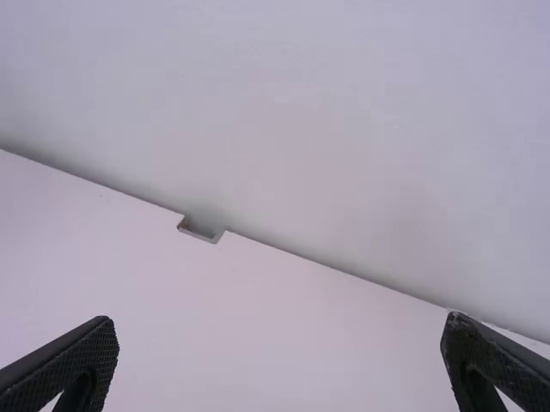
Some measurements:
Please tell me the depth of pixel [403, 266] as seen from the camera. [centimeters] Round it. 46 centimeters.
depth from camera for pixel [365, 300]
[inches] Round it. 18 inches.
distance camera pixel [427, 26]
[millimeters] 285 millimeters.
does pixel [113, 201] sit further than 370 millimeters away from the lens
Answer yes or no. Yes.
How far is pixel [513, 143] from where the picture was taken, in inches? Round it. 13 inches.
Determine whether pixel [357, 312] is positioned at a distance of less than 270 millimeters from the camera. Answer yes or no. No.
